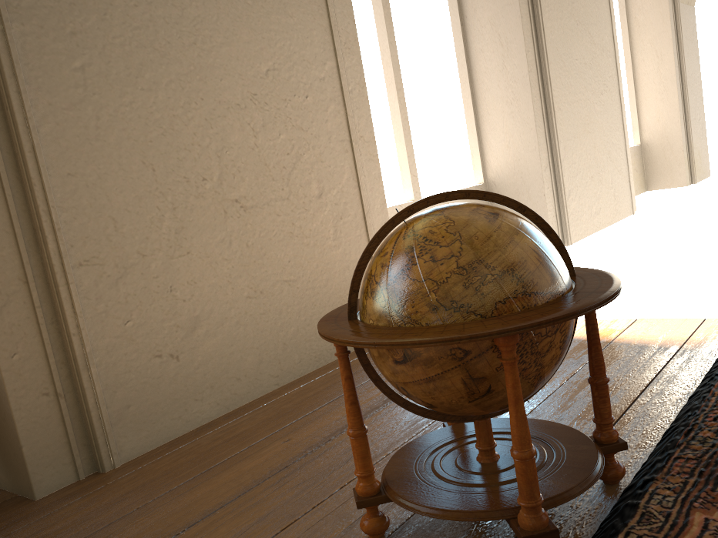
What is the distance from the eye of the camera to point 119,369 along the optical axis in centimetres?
450

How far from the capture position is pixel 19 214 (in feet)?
13.6

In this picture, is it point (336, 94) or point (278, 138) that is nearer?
point (278, 138)

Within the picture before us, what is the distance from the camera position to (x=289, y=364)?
18.7 feet

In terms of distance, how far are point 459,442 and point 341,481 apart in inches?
29.2

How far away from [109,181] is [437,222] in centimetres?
270

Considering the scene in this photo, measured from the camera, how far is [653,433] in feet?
11.6

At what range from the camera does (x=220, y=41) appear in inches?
210

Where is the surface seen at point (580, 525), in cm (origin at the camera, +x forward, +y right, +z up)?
(280, 92, -106)

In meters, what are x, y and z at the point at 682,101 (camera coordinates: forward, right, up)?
(16.05, 7.52, 3.88)

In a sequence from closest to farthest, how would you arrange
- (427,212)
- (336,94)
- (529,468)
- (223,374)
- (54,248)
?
(529,468), (427,212), (54,248), (223,374), (336,94)

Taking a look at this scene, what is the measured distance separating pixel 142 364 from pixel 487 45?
7.48 metres

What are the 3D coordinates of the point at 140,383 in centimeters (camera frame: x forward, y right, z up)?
(461, -148, -78)

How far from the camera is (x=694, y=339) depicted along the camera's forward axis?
491 cm

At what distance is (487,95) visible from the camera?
33.5ft

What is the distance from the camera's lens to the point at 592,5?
38.1 feet

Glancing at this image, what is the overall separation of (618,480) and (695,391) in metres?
1.17

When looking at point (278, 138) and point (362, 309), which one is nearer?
point (362, 309)

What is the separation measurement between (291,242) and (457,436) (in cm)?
288

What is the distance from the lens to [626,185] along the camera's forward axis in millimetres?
12506

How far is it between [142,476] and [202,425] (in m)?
0.82

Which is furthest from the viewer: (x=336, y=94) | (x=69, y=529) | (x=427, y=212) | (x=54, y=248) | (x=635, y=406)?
(x=336, y=94)

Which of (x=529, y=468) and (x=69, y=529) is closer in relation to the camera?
(x=529, y=468)
